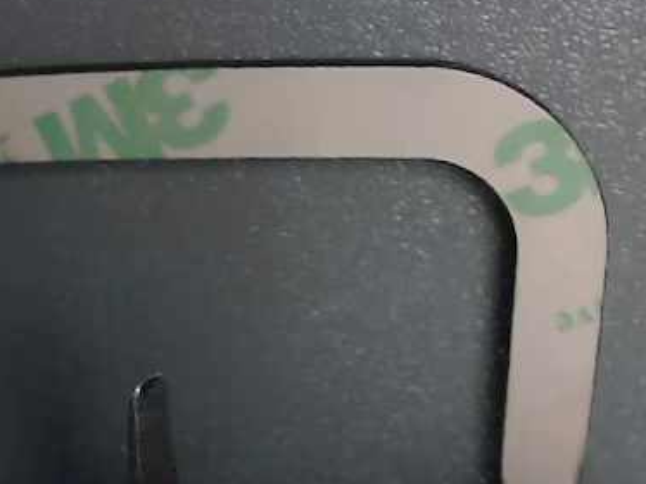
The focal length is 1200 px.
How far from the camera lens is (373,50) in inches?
5.37

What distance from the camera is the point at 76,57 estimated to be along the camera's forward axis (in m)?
0.14

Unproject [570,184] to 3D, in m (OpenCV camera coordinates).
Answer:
(0.028, -0.007, 0.134)

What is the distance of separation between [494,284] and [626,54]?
0.03 metres

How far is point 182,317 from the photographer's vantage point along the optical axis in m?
0.15

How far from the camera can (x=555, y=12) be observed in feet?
0.44

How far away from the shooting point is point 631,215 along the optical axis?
14.2cm

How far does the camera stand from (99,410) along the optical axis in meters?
0.15

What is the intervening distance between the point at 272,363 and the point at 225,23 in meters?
0.04

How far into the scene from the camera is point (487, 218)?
14.1 centimetres

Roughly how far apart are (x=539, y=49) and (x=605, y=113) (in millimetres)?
11

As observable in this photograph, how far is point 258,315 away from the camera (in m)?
0.15

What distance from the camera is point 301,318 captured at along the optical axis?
0.15 meters

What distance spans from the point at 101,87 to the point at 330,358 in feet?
0.15

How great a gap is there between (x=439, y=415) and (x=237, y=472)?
1.11 inches

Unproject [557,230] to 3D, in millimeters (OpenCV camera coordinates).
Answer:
(27, -1, 136)

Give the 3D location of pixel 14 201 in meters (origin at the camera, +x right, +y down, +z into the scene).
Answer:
(-0.039, -0.005, 0.145)

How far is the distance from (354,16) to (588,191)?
33 mm
